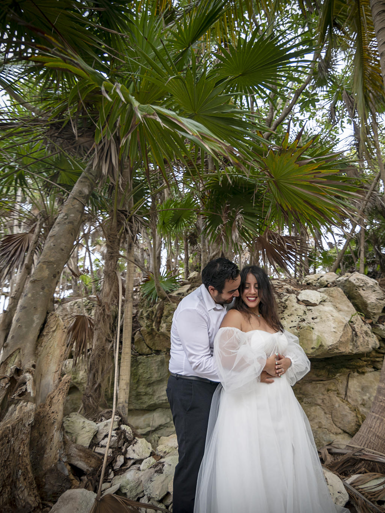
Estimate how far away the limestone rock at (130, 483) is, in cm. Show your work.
Edges: (118, 493), (142, 478)
Real size: about 23.8 cm
Size in pixels = sqrt((142 - 118)^2 + (493 - 478)^2) = 28 px
Focal length: about 320 px
Distance = focal length * real size / size in pixels = 320 * 23.8 / 28 = 272.0 cm
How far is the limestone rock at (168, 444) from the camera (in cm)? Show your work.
Edges: (163, 436), (163, 457)
Real size: about 23.4 cm
Size in pixels = 457 - 436 = 21 px
Distance = focal length * real size / size in pixels = 320 * 23.4 / 21 = 356.6 cm
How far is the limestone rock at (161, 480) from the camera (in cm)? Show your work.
Edges: (169, 456), (157, 501)
Real size: about 38.7 cm
Size in pixels = sqrt((169 - 157)^2 + (501 - 456)^2) = 47 px
Distance = focal length * real size / size in pixels = 320 * 38.7 / 47 = 263.5 cm
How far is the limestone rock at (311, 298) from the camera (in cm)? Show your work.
Edges: (297, 296), (324, 299)
Real size: about 38.7 cm
Size in pixels = sqrt((324 - 297)^2 + (299 - 296)^2) = 27 px
Distance = focal length * real size / size in pixels = 320 * 38.7 / 27 = 458.7 cm
